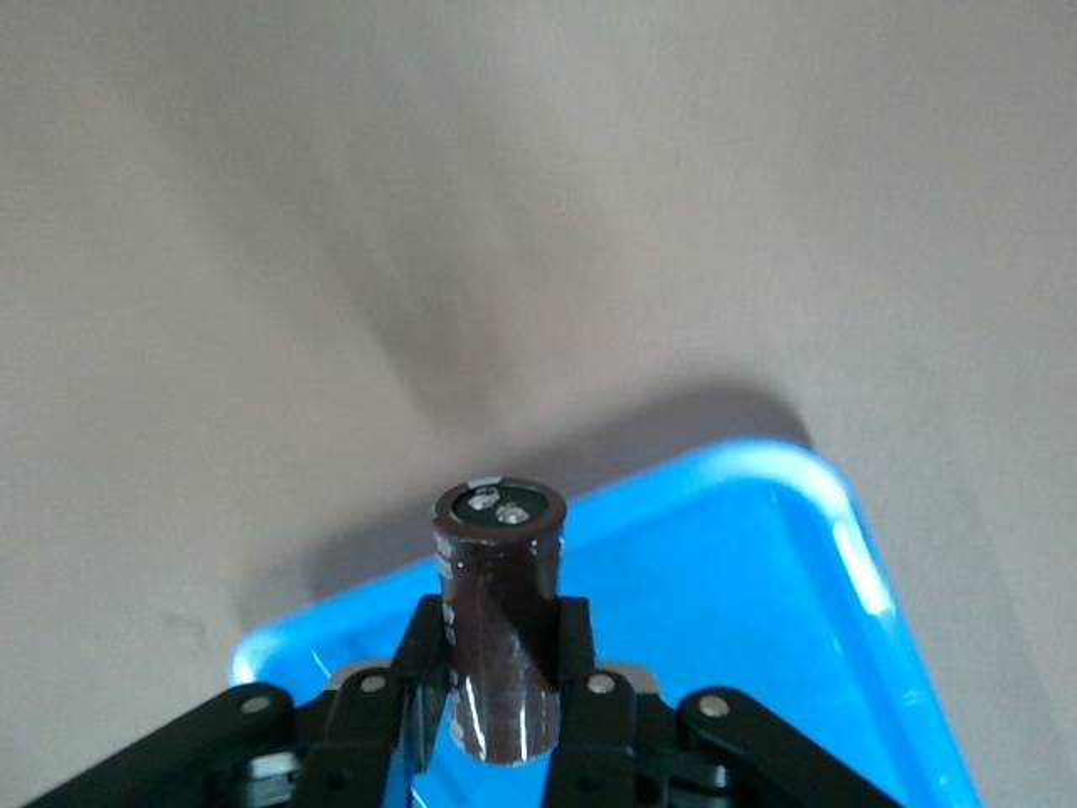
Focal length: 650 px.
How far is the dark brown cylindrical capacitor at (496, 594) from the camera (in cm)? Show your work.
Real size: about 6.4 cm
Opposite edges: (491, 762), (500, 478)
Size in pixels = sqrt((500 - 491)^2 + (762 - 478)^2) = 284 px
Distance = focal length * real size / size in pixels = 650 * 6.4 / 284 = 14.6 cm
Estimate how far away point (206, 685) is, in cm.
31.7
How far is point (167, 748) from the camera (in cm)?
9.8
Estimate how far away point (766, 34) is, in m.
0.197
